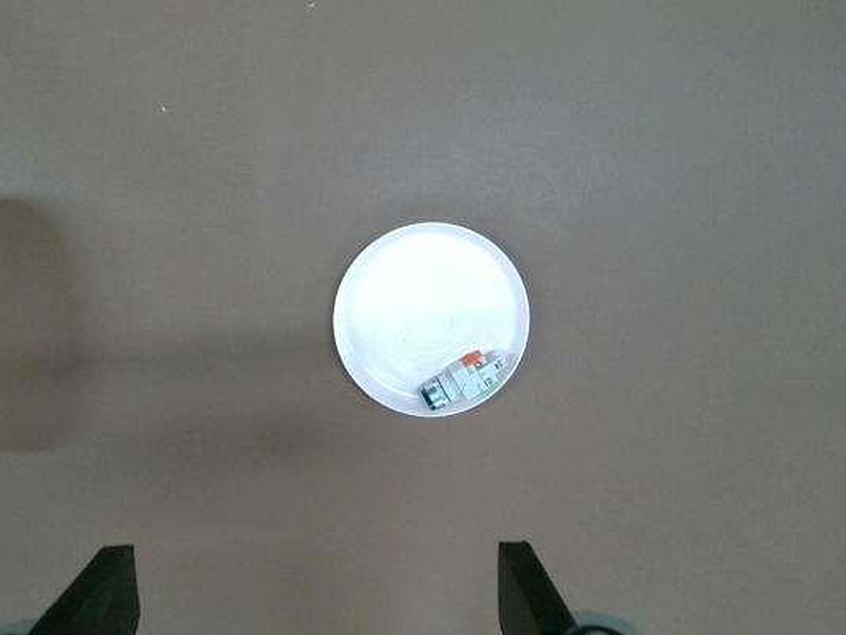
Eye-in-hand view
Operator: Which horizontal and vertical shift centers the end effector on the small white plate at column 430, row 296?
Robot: Go 8.4cm to the right and 4.3cm up.
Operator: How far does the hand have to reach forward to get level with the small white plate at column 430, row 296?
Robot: Still 43.3cm.
